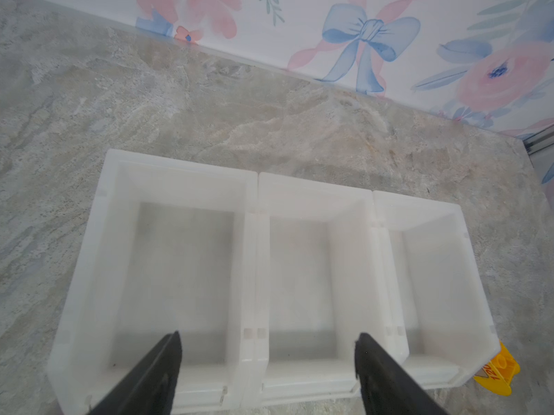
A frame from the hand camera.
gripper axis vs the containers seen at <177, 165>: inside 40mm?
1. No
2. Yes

1

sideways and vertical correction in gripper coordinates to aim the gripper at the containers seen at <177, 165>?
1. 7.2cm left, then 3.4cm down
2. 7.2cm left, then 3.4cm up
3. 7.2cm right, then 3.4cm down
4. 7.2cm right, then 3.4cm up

2

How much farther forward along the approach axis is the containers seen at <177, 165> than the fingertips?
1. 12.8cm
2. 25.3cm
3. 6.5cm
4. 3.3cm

1

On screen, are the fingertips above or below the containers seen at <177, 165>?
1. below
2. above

1

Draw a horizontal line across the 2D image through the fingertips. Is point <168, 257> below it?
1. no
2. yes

1

